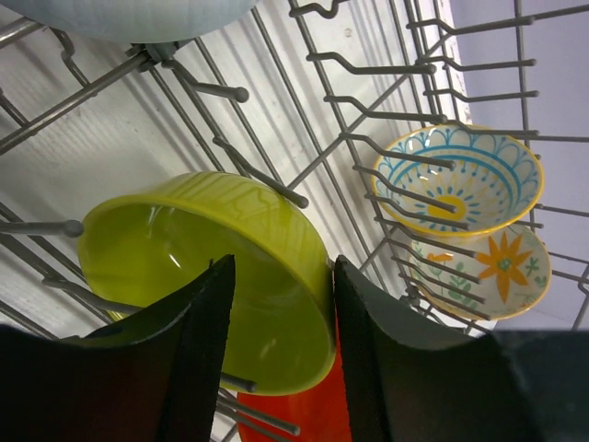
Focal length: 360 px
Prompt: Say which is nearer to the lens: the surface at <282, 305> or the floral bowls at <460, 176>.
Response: the surface at <282, 305>

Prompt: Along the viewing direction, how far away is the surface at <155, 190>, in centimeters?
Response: 12.1 centimeters

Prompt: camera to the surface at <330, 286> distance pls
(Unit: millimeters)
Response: 133 millimeters

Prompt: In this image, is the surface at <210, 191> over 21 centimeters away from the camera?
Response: no

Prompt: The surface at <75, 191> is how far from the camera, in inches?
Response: 7.0 inches

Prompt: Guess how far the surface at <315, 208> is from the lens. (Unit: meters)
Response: 0.294 meters

